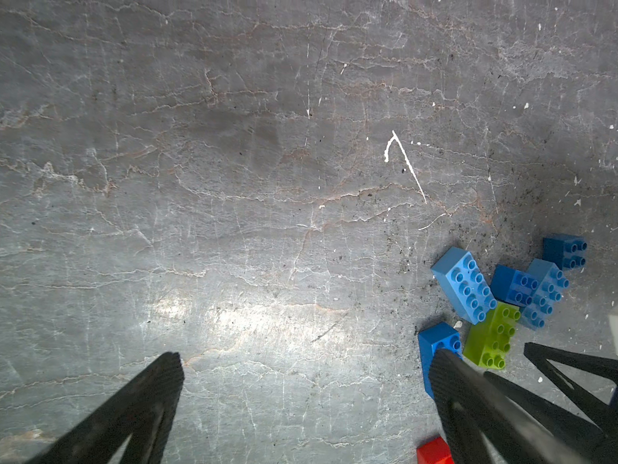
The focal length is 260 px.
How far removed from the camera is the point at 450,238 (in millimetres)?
253

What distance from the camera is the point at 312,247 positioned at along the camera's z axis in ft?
0.70

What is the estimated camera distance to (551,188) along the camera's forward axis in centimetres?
28.4

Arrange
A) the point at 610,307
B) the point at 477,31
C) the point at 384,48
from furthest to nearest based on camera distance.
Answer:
the point at 610,307 > the point at 477,31 > the point at 384,48

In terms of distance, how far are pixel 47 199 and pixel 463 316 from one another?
1.107 feet

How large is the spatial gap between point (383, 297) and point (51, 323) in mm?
247

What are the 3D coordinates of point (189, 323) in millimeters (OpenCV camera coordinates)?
(-90, 64, 194)

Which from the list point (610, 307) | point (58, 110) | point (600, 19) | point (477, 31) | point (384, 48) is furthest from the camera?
point (610, 307)

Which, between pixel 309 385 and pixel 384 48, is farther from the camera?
pixel 309 385

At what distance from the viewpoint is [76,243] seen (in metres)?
0.17

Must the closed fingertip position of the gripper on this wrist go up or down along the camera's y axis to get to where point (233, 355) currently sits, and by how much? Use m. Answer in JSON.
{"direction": "down", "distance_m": 0.044}

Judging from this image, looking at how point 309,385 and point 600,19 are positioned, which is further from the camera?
point 600,19

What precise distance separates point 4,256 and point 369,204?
0.25 metres

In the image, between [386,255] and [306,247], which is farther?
[386,255]

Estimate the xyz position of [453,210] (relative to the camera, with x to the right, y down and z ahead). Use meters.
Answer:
(0.137, -0.020, 0.249)

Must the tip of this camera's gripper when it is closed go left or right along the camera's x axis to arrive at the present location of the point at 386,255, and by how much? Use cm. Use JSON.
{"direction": "right", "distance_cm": 7.0}

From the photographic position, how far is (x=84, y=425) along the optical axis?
0.07 meters

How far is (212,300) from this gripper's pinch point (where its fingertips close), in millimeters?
123

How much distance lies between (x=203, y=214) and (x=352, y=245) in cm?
12.2

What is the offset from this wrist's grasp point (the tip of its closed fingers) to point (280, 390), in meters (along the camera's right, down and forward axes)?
(-0.023, 0.079, 0.128)

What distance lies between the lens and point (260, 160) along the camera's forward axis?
0.625 feet

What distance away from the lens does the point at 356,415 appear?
0.25 meters

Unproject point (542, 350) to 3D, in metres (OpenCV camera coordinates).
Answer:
(0.222, 0.105, 0.255)

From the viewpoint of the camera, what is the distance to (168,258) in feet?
0.60

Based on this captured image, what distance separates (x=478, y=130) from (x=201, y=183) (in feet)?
0.82

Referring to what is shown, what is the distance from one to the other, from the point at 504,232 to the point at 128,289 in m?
0.34

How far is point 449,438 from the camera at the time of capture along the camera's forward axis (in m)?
0.09
